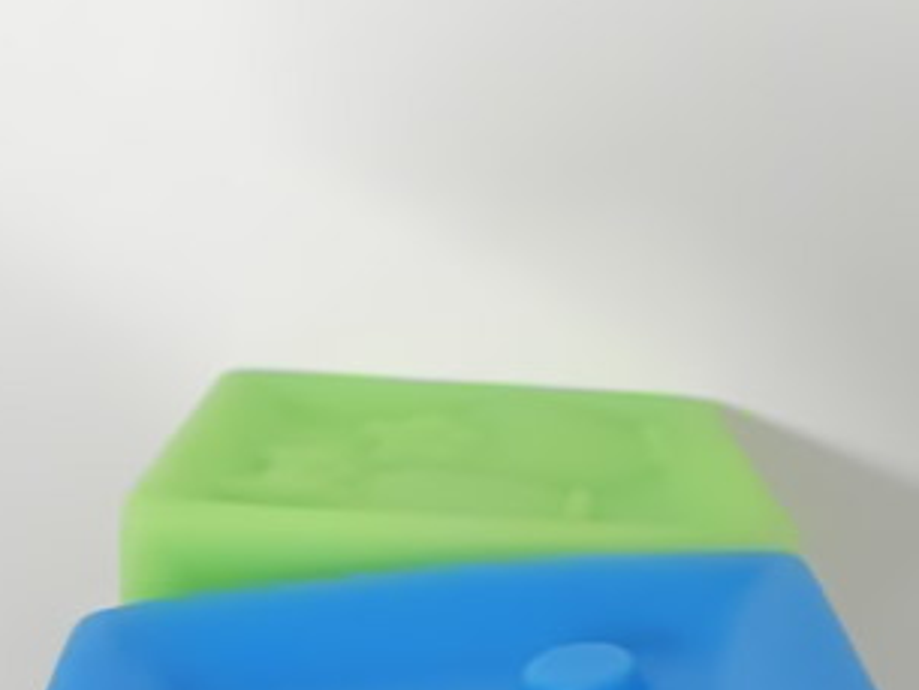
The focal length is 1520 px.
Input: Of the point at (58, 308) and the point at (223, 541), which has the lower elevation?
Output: The point at (58, 308).
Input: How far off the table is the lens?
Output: 16.2 cm.
